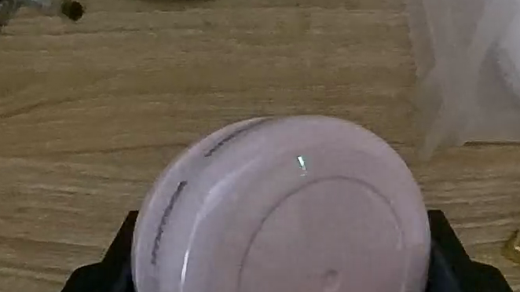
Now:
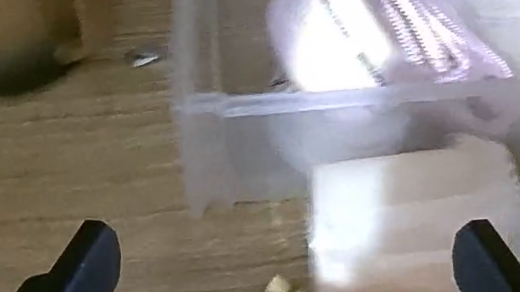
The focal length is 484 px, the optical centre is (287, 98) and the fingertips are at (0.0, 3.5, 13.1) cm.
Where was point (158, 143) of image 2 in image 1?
[372, 65]
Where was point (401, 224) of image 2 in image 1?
out of view
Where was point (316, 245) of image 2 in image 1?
out of view
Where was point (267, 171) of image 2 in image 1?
[507, 107]
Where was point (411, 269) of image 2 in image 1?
out of view
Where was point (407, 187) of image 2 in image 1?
out of view
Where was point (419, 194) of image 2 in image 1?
out of view
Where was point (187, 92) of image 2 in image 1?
out of view
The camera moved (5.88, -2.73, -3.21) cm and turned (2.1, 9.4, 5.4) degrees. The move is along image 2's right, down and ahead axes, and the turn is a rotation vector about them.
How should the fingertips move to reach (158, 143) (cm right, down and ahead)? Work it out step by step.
Match in image 1: (372, 65)
Lens distortion: small
Corrected for the turn = (372, 65) rotated by (-2.1, -9.4, -5.4) degrees = (289, 79)
Parallax in x = 289 − 158 = 131 px
Pixels from centre = 289 − 287 = 2 px
Depth = (focal length × move right − pixels from centre × move ahead) / parallax = (484 × 5.88 − 2 × (-3.21)) / 131 = (2845.92 − (-6.42)) / 131 = 2852.34 / 131 = 21.8 cm
Right of the camera ≈ -6.0 cm
Down from the camera ≈ 2.1 cm
Offset = (right, down, depth) − fingertips = (-6.0, 2.1, 21.8) − (0.0, 3.5, 13.1) = (-6.0, -1.4, 8.7) cm
Is that point where the fingertips would close? no
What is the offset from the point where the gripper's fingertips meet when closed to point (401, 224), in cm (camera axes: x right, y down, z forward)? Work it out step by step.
Match in image 1: out of view, so can't triangulate
Estimated depth ≈ 14.1 cm
Right of the camera ≈ 3.5 cm
Down from the camera ≈ 3.8 cm
Offset = (right, down, depth) − fingertips = (3.5, 3.8, 14.1) − (0.0, 3.5, 13.1) = (3.5, 0.3, 1.0) cm
Is that point where the fingertips would close? maybe
